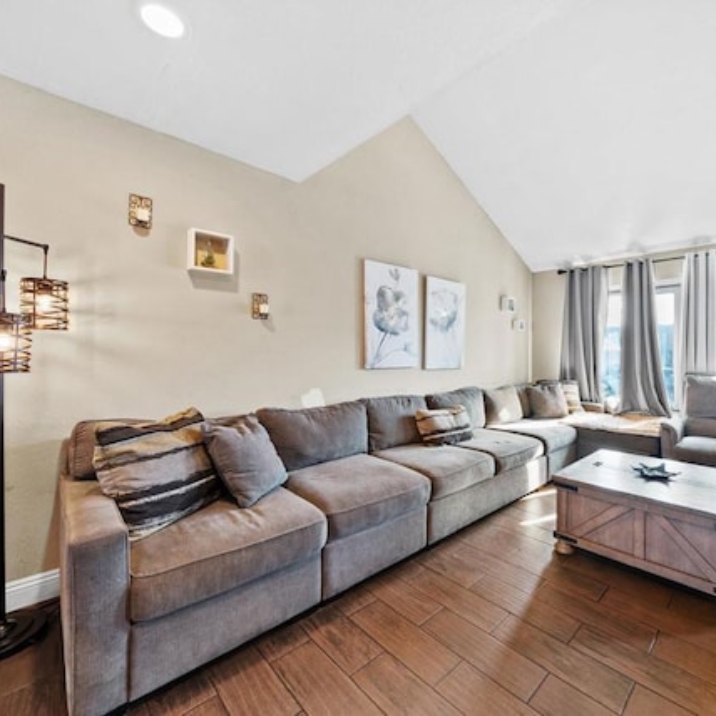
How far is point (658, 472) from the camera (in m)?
2.332
